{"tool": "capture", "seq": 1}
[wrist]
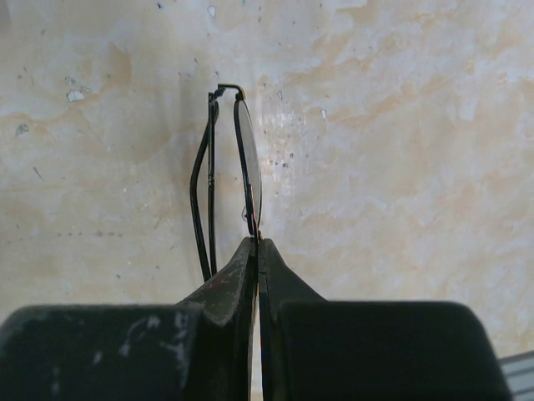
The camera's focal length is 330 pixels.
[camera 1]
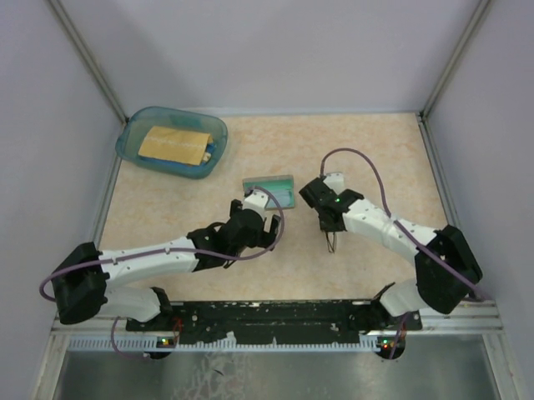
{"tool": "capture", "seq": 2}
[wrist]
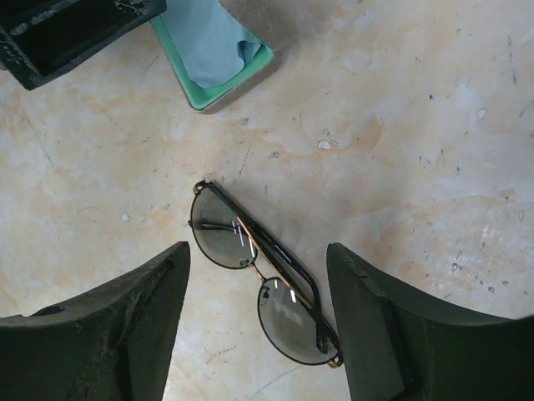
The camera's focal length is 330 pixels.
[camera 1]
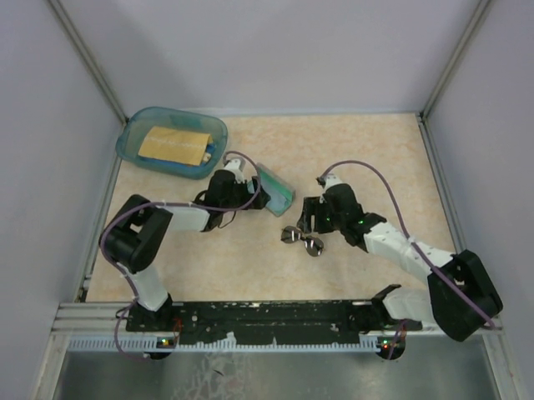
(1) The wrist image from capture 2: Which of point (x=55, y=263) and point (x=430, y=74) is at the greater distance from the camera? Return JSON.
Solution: {"result": "point (x=55, y=263)"}
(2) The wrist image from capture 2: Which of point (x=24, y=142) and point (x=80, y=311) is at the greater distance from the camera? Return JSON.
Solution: {"result": "point (x=24, y=142)"}
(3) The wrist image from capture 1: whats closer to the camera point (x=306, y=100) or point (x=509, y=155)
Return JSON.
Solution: {"result": "point (x=306, y=100)"}
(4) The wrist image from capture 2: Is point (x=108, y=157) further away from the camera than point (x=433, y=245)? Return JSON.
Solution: {"result": true}
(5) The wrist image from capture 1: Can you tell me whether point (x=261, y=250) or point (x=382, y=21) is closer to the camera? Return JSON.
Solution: {"result": "point (x=261, y=250)"}
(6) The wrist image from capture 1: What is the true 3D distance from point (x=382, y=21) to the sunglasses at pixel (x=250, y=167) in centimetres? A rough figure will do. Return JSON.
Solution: {"result_cm": 12}
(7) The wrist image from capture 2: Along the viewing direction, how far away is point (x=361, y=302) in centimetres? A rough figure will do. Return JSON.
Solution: {"result_cm": 10}
